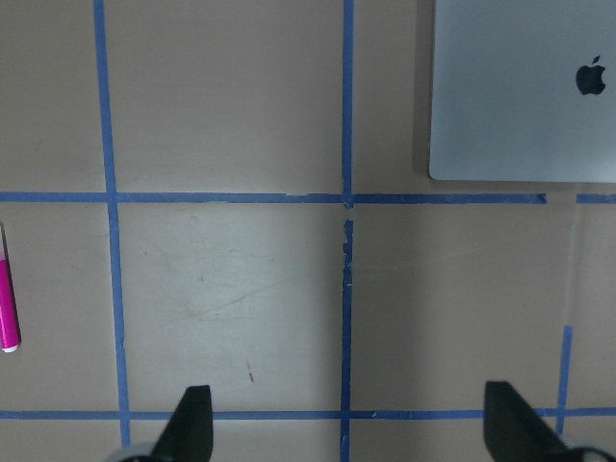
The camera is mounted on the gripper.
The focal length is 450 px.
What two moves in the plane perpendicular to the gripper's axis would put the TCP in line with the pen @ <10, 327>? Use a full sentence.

It's 325 mm to the left and 73 mm down in the gripper's frame.

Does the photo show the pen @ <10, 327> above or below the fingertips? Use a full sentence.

The pen @ <10, 327> appears above the fingertips in the photo.

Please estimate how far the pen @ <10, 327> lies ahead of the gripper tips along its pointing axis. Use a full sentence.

The forward distance from the fingertips along the gripper's axis to the pen @ <10, 327> is 296 mm.

